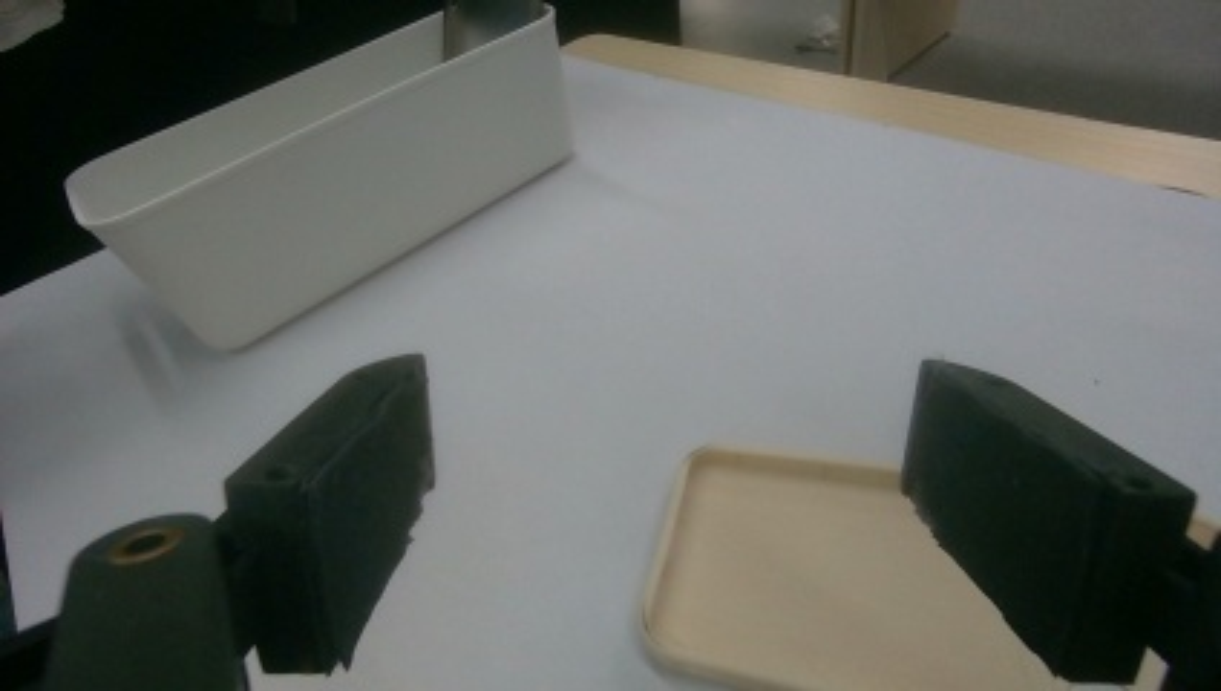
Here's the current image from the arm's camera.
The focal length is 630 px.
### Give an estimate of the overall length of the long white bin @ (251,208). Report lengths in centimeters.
My estimate is 25.8 cm.

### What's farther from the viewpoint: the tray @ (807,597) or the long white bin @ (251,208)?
My answer is the long white bin.

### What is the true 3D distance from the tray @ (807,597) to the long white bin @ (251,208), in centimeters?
Approximately 31.0 cm.

